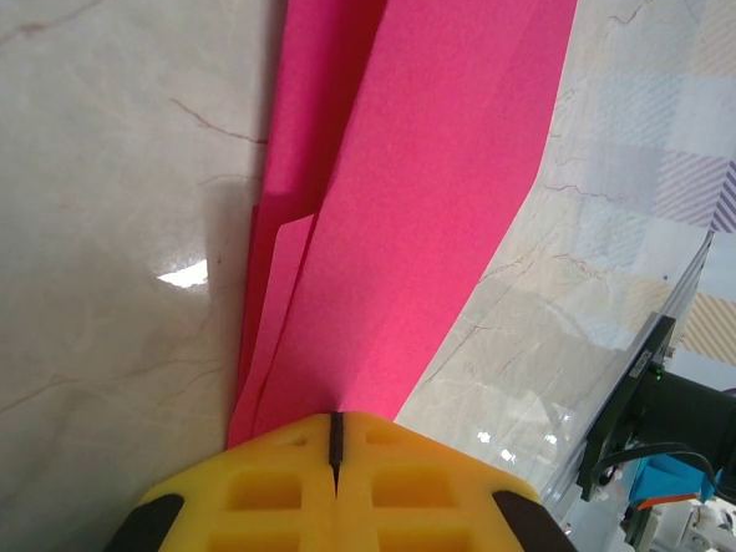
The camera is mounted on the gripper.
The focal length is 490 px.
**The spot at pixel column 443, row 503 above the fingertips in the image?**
no

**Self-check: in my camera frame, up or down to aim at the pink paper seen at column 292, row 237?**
up

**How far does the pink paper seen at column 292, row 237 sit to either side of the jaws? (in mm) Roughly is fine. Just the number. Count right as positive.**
-6

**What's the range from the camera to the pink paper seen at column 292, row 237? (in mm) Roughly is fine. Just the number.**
69

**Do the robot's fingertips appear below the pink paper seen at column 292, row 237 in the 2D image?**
yes

